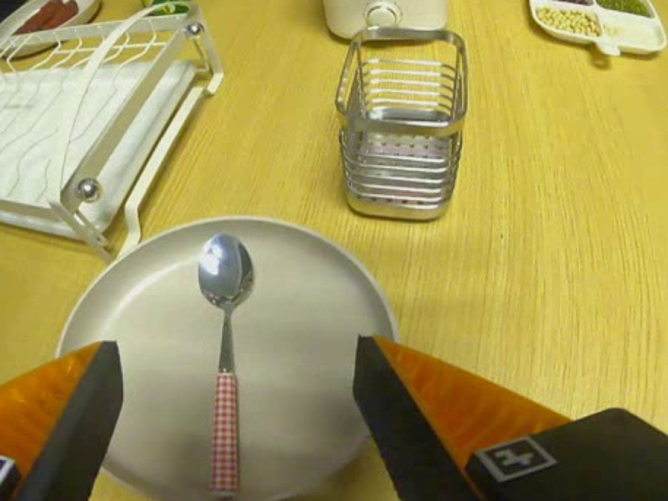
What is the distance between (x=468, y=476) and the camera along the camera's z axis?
84 mm

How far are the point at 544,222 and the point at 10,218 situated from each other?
41.7 centimetres

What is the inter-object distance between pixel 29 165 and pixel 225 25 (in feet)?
0.967

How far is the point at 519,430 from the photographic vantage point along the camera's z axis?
0.099 metres

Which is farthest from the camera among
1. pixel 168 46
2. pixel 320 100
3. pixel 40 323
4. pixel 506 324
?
pixel 320 100

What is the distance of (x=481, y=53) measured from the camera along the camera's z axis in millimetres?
409

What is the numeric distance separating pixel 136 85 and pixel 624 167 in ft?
1.247

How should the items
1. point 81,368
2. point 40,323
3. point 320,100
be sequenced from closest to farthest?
point 81,368 → point 40,323 → point 320,100

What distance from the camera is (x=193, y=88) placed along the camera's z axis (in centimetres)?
39.3

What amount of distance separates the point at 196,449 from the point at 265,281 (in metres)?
0.123

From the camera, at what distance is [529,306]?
0.273 meters

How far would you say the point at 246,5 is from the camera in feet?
1.683

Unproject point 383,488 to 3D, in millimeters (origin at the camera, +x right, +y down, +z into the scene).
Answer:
(33, 146, 225)

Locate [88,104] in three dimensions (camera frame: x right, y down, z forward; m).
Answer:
(-0.244, -0.163, 0.412)

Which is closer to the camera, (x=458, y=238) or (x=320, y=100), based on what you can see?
(x=458, y=238)

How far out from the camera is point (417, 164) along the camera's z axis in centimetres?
28.2

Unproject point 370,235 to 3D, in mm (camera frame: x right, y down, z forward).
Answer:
(24, -10, 314)

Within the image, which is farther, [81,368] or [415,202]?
[415,202]

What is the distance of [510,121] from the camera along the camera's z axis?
0.356 m

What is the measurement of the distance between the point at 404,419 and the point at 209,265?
0.196m

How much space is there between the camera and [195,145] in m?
0.382

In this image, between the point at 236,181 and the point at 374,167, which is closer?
the point at 374,167

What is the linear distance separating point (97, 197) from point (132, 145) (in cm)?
11.5
